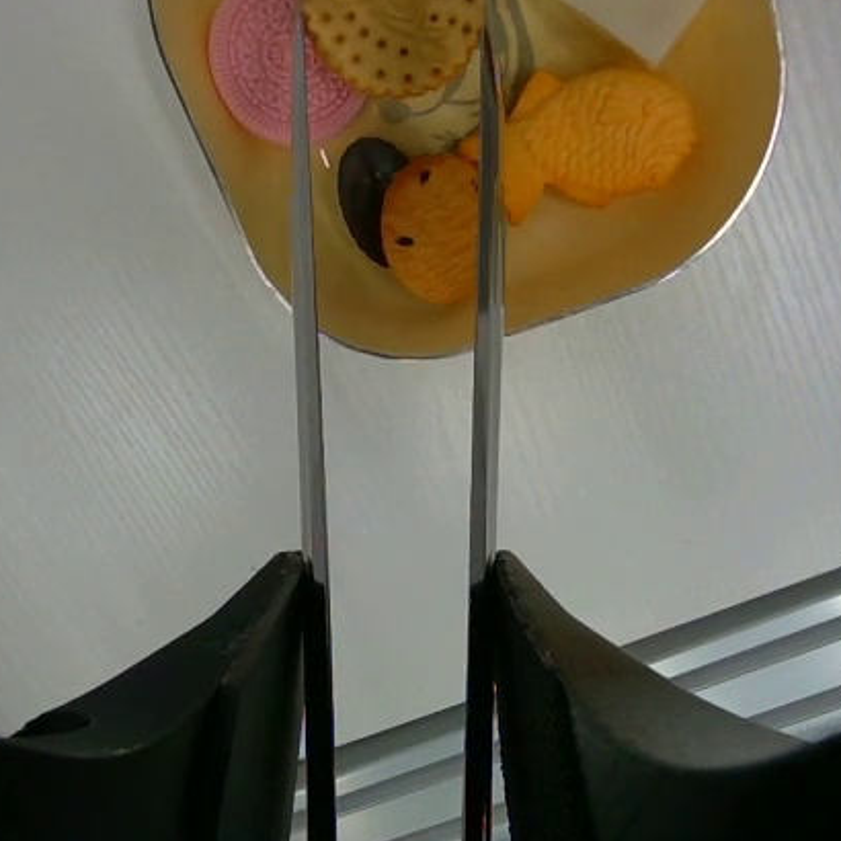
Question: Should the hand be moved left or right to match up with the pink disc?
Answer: Left

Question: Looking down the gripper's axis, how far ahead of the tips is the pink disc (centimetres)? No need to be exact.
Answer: About 14cm

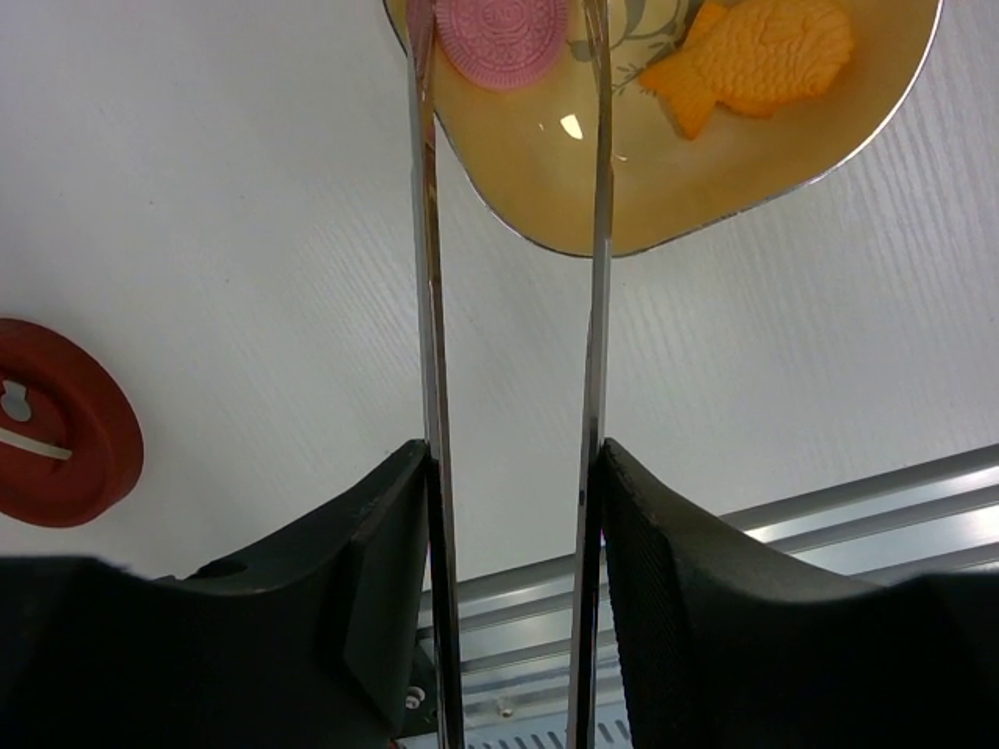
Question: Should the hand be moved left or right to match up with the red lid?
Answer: Left

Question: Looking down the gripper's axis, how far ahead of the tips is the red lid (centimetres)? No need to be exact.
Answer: About 9cm

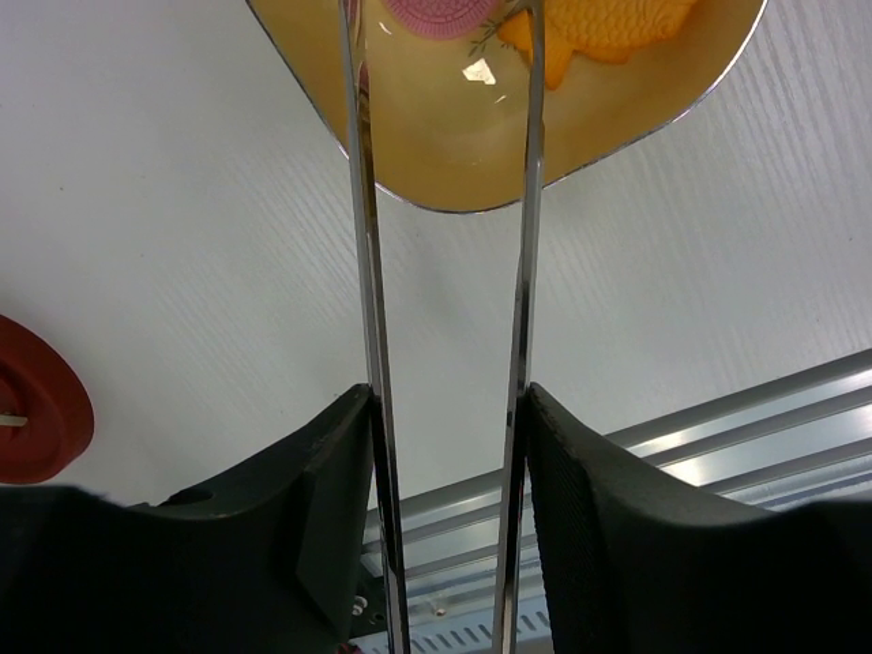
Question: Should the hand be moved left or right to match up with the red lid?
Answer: Left

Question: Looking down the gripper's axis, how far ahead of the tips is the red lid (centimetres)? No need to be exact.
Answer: About 7cm

